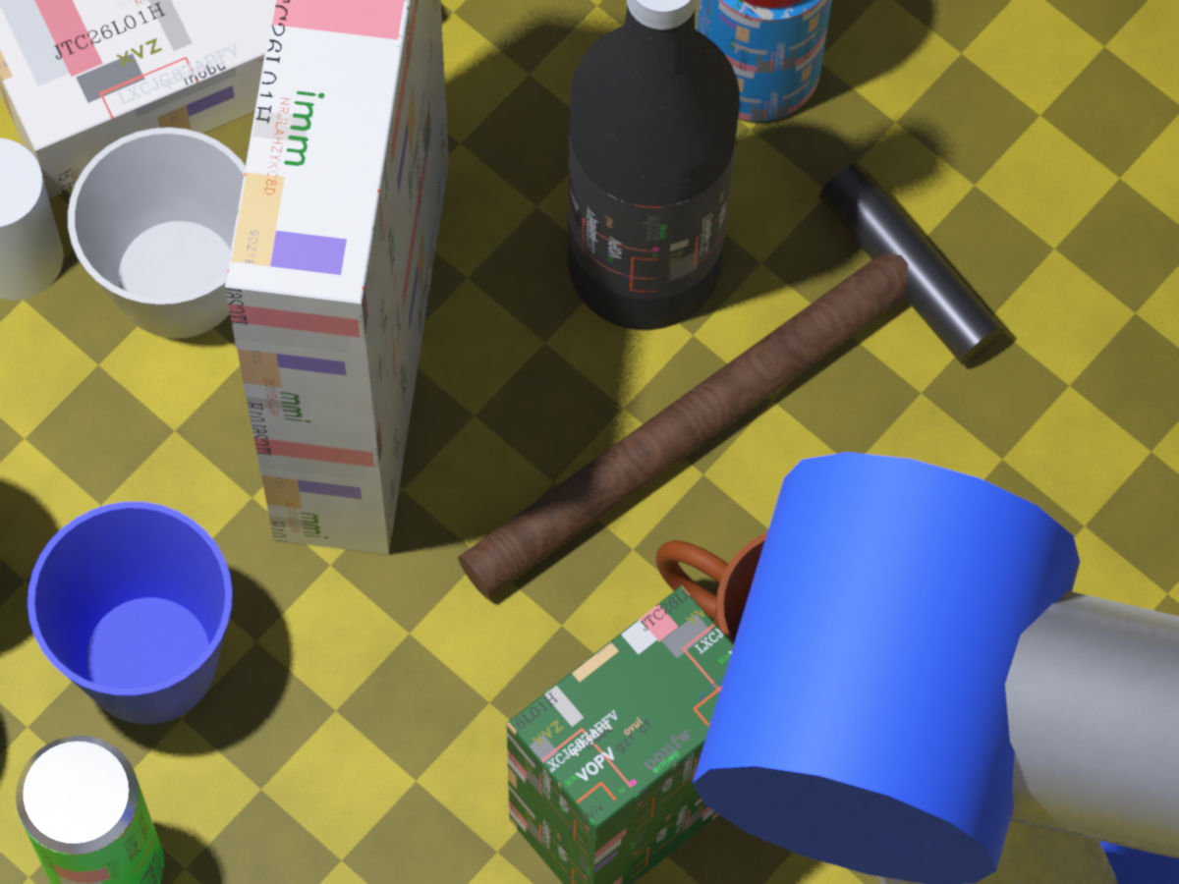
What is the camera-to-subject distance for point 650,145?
1.741m

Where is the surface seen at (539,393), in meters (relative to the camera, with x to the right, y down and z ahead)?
(-0.024, -0.024, 1.915)

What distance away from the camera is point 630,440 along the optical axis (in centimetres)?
188.2

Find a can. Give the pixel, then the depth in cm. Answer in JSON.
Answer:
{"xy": [87, 814], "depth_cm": 170.2}

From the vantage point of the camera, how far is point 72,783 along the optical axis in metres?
1.706

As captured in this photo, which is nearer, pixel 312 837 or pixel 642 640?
pixel 642 640

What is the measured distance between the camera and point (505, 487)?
1898 millimetres

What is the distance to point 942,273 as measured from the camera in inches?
75.28

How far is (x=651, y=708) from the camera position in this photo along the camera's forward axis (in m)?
1.691

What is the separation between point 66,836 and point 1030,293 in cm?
55.7

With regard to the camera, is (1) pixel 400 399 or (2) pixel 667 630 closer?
(2) pixel 667 630

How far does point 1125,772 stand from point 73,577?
0.675 meters

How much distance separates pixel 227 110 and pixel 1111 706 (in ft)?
2.598

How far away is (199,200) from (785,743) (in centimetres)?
73.6

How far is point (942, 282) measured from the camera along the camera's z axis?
75.18 inches

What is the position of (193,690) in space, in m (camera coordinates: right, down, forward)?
(-0.182, 0.114, 1.812)

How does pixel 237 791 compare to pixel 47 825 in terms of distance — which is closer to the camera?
pixel 47 825

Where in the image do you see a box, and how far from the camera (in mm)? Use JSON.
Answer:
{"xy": [620, 748], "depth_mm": 1685}

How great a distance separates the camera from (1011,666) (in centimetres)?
128.4
